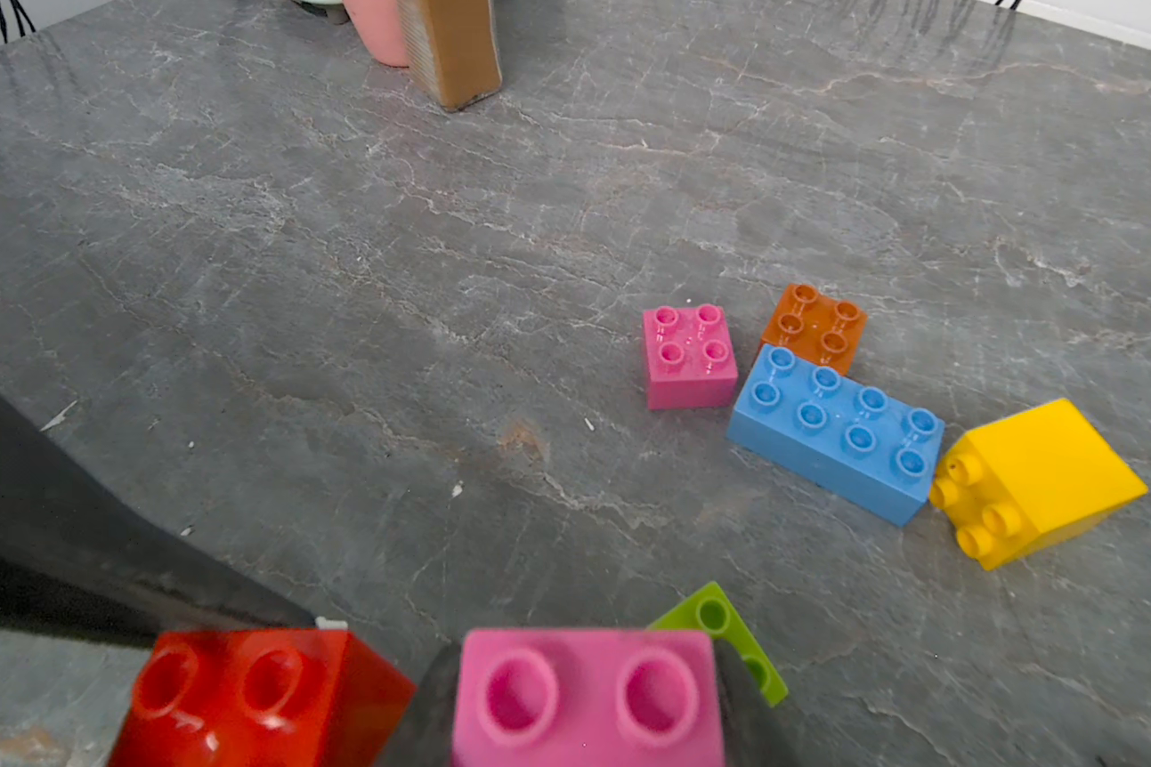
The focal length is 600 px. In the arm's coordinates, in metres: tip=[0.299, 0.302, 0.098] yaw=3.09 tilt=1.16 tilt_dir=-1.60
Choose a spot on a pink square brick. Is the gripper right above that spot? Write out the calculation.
Pink square brick: pixel (585, 729)
Going straight down, the gripper lands at: (587, 672)
Gap right in the picture ≈ 0.001 m
Gap up in the picture ≈ -0.011 m
Picture right, in the arm's axes = (cos(yaw), sin(yaw)) = (cos(3.09), sin(3.09)) = (-0.999, 0.052)
Picture up, in the arm's axes = (-sin(yaw), cos(yaw)) = (-0.052, -0.999)
Move = gap right * picture right + gap up * picture up = 0.001 * (-0.999, 0.052) + (-0.011) * (-0.052, -0.999) = (0.000, 0.011) m
Goal = tip + move = (0.299, 0.302) + (0.000, 0.011) = (0.299, 0.313) m
Length of the move = sqrt(0.000^2 + 0.011^2) = 0.011 m
Lined up (within 0.02 m)? 0.011 < 0.02, so yes
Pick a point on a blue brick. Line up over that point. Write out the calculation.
Blue brick: pixel (822, 425)
Going straight down, the gripper lands at: (587, 672)
Gap right in the picture ≈ 0.075 m
Gap up in the picture ≈ 0.083 m
Picture right, in the arm's axes = (cos(yaw), sin(yaw)) = (cos(3.09), sin(3.09)) = (-0.999, 0.052)
Picture up, in the arm's axes = (-sin(yaw), cos(yaw)) = (-0.052, -0.999)
Move = gap right * picture right + gap up * picture up = 0.075 * (-0.999, 0.052) + 0.083 * (-0.052, -0.999) = (-0.079, -0.079) m
Goal = tip + move = (0.299, 0.302) + (-0.079, -0.079) = (0.220, 0.223) m
Length of the move = sqrt((-0.079)^2 + (-0.079)^2) = 0.112 m
Already lined up (within 0.02 m)? 0.112 >= 0.02, so no
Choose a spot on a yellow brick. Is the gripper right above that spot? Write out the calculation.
Yellow brick: pixel (1030, 477)
Going straight down, the gripper lands at: (587, 672)
Gap right in the picture ≈ 0.128 m
Gap up in the picture ≈ 0.062 m
Picture right, in the arm's axes = (cos(yaw), sin(yaw)) = (cos(3.09), sin(3.09)) = (-0.999, 0.052)
Picture up, in the arm's axes = (-sin(yaw), cos(yaw)) = (-0.052, -0.999)
Move = gap right * picture right + gap up * picture up = 0.128 * (-0.999, 0.052) + 0.062 * (-0.052, -0.999) = (-0.131, -0.055) m
Goal = tip + move = (0.299, 0.302) + (-0.131, -0.055) = (0.168, 0.247) m
Length of the move = sqrt((-0.131)^2 + (-0.055)^2) = 0.142 m
Lined up (within 0.02 m)? 0.142 >= 0.02, so no
